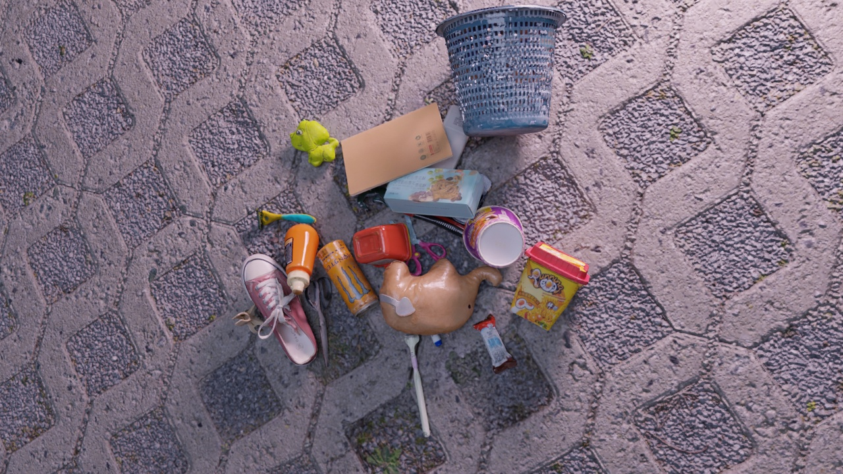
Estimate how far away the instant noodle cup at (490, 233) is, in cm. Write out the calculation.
Opposite edges: (496, 205), (497, 268)
Actual size across the line of sight ≈ 11.0 cm
Size in the image = sqrt((497 - 496)^2 + (268 - 205)^2) = 63 px
Focal length ≈ 600 px
Depth = focal length * actual size / size in the image = 600 * 11.0 / 63 = 104.8 cm
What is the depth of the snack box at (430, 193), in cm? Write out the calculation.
Opposite edges: (386, 186), (482, 196)
Actual size across the line of sight ≈ 17.5 cm
Size in the image = sqrt((482 - 386)^2 + (196 - 186)^2) = 97 px
Depth = focal length * actual size / size in the image = 600 * 17.5 / 97 = 108.2 cm
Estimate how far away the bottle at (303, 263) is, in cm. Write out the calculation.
Opposite edges: (301, 223), (301, 293)
Actual size across the line of sight ≈ 13.3 cm
Size in the image = 293 - 223 = 70 px
Depth = focal length * actual size / size in the image = 600 * 13.3 / 70 = 114.0 cm
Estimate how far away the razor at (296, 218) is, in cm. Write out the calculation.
Opposite edges: (258, 221), (314, 217)
Actual size across the line of sight ≈ 11.4 cm
Size in the image = sqrt((314 - 258)^2 + (221 - 217)^2) = 56 px
Depth = focal length * actual size / size in the image = 600 * 11.4 / 56 = 122.1 cm
